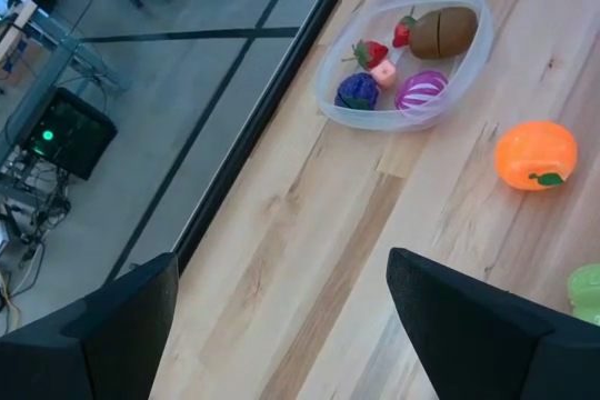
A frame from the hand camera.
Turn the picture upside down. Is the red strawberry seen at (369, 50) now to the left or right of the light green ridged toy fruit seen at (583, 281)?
Right.

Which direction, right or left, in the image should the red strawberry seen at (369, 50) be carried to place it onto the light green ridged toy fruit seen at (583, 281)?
Right.

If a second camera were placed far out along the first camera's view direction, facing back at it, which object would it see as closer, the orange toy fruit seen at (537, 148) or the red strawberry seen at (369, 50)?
The red strawberry.

